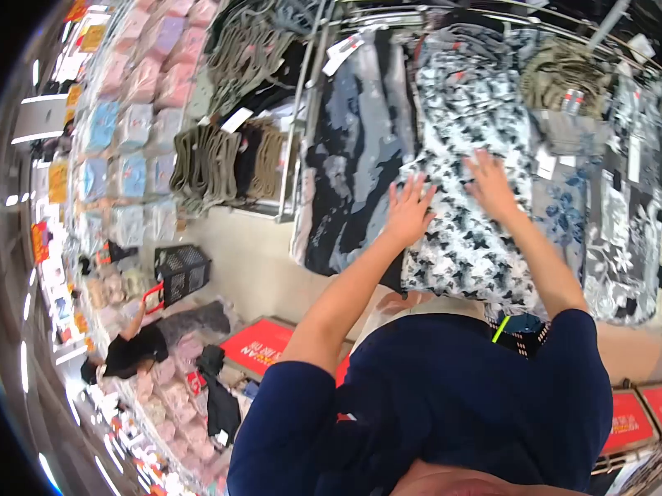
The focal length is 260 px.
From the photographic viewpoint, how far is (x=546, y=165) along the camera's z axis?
1.385 feet

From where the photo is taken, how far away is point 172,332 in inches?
62.53

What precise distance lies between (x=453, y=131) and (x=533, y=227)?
11.97 inches

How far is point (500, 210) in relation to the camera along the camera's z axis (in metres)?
0.426

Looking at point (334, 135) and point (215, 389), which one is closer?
point (334, 135)

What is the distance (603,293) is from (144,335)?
110.01 inches

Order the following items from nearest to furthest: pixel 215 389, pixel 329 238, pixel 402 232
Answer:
pixel 402 232 < pixel 329 238 < pixel 215 389

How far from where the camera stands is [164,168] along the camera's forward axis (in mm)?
1765

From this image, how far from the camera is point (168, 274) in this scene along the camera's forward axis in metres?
1.984

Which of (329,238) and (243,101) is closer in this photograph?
(329,238)

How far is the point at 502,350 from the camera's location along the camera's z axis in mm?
285

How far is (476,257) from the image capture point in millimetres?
498

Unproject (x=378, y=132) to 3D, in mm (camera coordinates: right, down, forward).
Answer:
(108, -284, 570)

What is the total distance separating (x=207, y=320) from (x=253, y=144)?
5.996 ft

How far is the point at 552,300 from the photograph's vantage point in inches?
12.32

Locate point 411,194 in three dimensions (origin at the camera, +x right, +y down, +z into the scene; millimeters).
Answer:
(176, -121, 539)

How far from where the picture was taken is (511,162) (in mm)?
458

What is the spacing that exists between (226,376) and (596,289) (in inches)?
63.26

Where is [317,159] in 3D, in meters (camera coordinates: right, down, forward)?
(-0.041, -0.233, 0.644)

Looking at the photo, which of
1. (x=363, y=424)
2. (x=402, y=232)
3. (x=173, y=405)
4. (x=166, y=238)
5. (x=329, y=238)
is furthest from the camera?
(x=173, y=405)

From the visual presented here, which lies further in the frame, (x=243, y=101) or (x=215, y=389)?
(x=215, y=389)

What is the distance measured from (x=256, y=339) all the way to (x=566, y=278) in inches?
71.52

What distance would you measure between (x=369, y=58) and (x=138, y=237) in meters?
2.245
